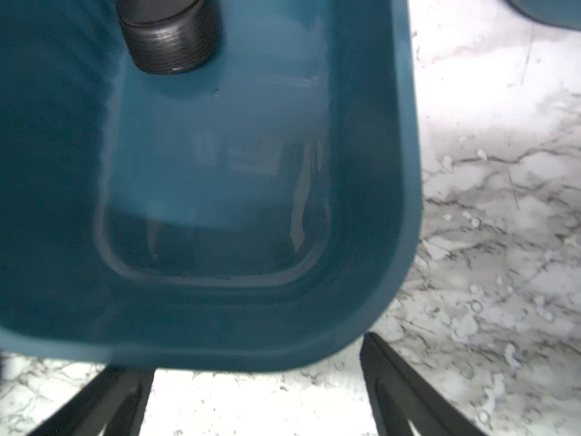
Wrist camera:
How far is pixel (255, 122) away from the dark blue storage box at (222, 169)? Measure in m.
0.033 m

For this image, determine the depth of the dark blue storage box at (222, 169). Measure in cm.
The dark blue storage box at (222, 169) sits about 13.9 cm away.

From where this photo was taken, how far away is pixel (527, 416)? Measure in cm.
It's roughly 13.2 cm from the lens.

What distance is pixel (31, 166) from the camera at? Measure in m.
Its depth is about 0.094 m.

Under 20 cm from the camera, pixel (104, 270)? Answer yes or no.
yes

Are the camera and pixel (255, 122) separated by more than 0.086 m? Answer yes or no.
yes

